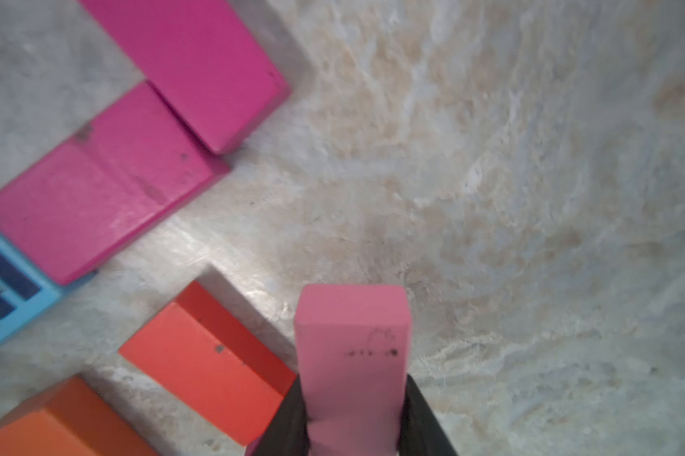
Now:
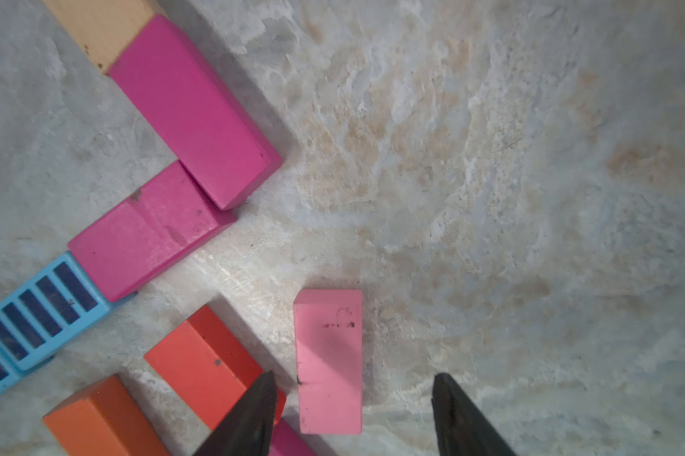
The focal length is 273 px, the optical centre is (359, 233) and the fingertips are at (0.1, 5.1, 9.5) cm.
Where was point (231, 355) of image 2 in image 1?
[234, 338]
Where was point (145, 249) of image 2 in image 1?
[105, 211]
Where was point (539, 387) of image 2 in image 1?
[559, 339]
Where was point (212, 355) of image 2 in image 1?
[211, 341]
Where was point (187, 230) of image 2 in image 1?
[168, 182]
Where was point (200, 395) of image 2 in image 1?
[198, 388]
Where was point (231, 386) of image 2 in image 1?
[237, 374]
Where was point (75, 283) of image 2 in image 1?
[1, 264]
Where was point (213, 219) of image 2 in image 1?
[205, 167]
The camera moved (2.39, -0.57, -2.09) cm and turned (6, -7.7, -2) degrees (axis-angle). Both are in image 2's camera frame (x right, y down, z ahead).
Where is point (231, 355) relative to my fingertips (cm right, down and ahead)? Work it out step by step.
Match in image 1: (234, 338)
Lens distortion: small
Without the rotation = (234, 338) rotated by (-6, 7.7, 2) degrees = (268, 362)
Disparity in x = 268 - 231 = 37 px
Pixels from centre = 268 - 359 = -91 px
Depth = (focal length * move right - pixels from centre * move ahead) / disparity = (273 * 2.39 - (-91) * (-2.09)) / 37 = (652.47 - 190.19) / 37 = 462.28 / 37 = 12.5 cm
Right of the camera ≈ -5.8 cm
Down from the camera ≈ 5.2 cm
From the fingertips = (right, down, depth) - fingertips = (-5.8, 5.2, 12.5) - (0.1, 5.1, 9.5) = (-5.9, 0.1, 3.0) cm
Between the fingers? no
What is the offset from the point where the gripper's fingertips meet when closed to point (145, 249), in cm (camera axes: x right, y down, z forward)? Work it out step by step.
Match in image 1: (105, 211)
Lens distortion: small
Without the rotation = (105, 211) rotated by (-6, 7.7, 2) degrees = (167, 233)
Disparity in x = 167 - 145 = 22 px
Pixels from centre = 167 - 359 = -192 px
Depth = (focal length * move right - pixels from centre * move ahead) / disparity = (273 * 2.39 - (-192) * (-2.09)) / 22 = (652.47 - 401.28) / 22 = 251.19 / 22 = 11.4 cm
Right of the camera = (x - centre x) * depth / focal length = (145 - 359) * 11.4 / 273 = -8.9 cm
Down from the camera = (y - centre y) * depth / focal length = (249 - 233) * 11.4 / 273 = 0.7 cm
From the fingertips = (right, down, depth) - fingertips = (-8.9, 0.7, 11.4) - (0.1, 5.1, 9.5) = (-9.0, -4.4, 1.9) cm
Between the fingers? no
